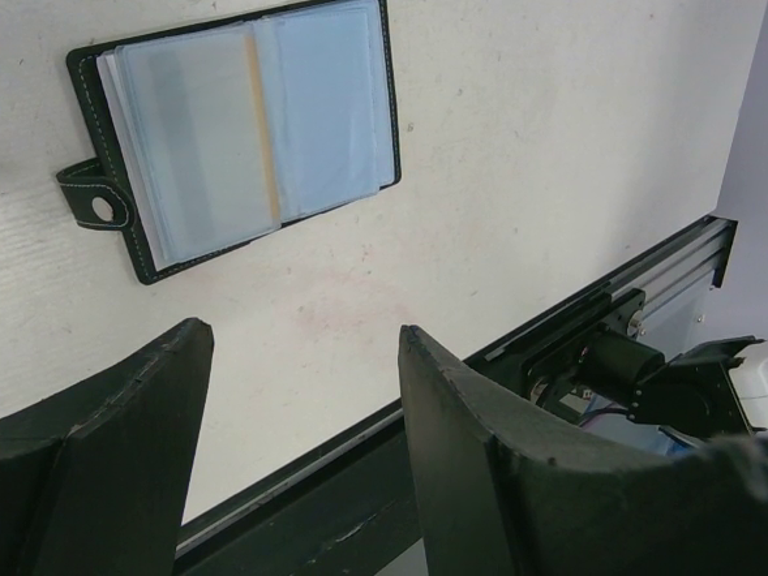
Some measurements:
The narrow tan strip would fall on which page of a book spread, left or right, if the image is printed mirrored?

right

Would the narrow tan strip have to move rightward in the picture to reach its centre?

yes

